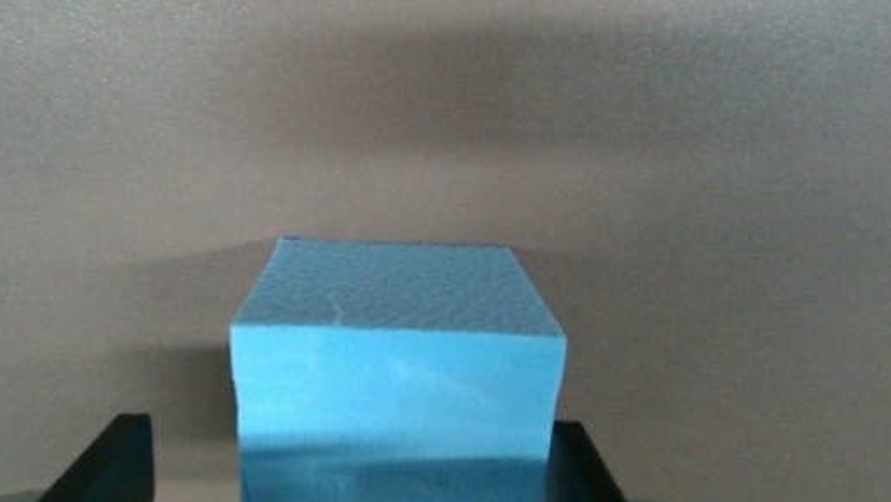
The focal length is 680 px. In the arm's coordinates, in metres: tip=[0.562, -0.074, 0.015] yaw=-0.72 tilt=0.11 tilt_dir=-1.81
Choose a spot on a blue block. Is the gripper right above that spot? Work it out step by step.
Blue block: at (396, 367)
Where the gripper would land: (350, 460)
Offset right in the image ≈ 0.010 m
Offset up in the image ≈ 0.043 m
Image right, in the arm's axes = (cos(yaw), sin(yaw)) = (cos(-0.72), sin(-0.72)) = (0.752, -0.659)
Image up, in the arm's axes = (-sin(yaw), cos(yaw)) = (0.659, 0.752)
Move = offset right × image right + offset up × image up = 0.010 × (0.752, -0.659) + 0.043 × (0.659, 0.752) = (0.036, 0.026) m
Target = tip + move = (0.562, -0.074) + (0.036, 0.026) = (0.598, -0.048) m
Length of the move = √(0.036² + 0.026²) = 0.044 m
Lined up (within 0.02 m)? 0.044 ≥ 0.02, so no
